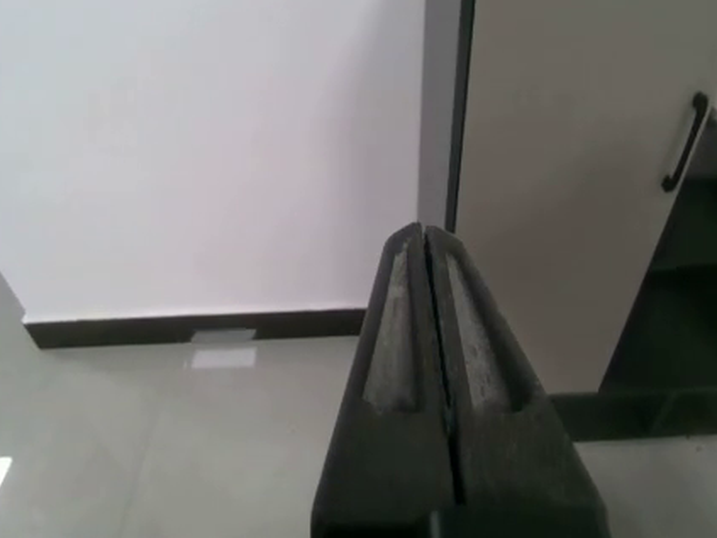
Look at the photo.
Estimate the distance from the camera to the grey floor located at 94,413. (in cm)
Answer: Approximately 91.5 cm.
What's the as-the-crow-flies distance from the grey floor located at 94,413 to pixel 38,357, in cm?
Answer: Straight line: 18.0 cm.
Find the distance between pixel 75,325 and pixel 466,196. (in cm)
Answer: I get 75.6 cm.
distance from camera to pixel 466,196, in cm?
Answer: Close to 52.2 cm.
